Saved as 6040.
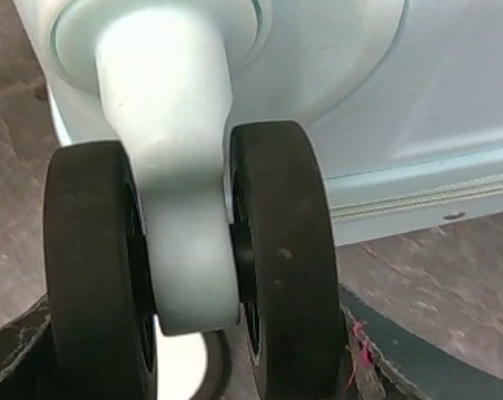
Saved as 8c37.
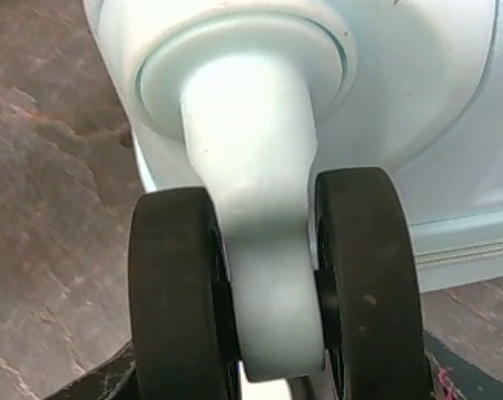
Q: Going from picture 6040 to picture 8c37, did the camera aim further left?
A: yes
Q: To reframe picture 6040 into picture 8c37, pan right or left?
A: left
